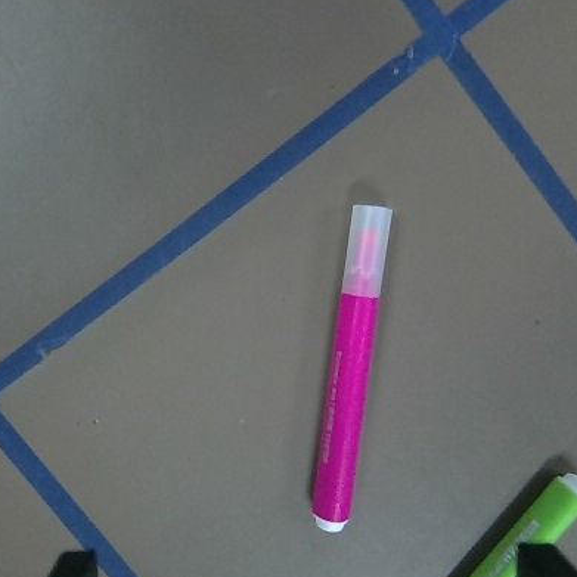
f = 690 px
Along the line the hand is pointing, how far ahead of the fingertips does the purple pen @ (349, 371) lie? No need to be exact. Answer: Roughly 0.10 m ahead of the tips.
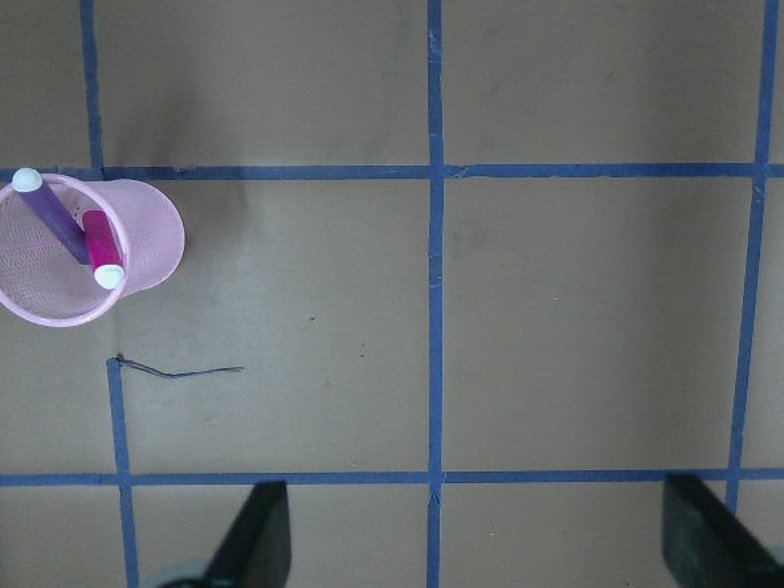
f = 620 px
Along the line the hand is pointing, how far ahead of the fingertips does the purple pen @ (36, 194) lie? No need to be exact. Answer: Roughly 0.19 m ahead of the tips.
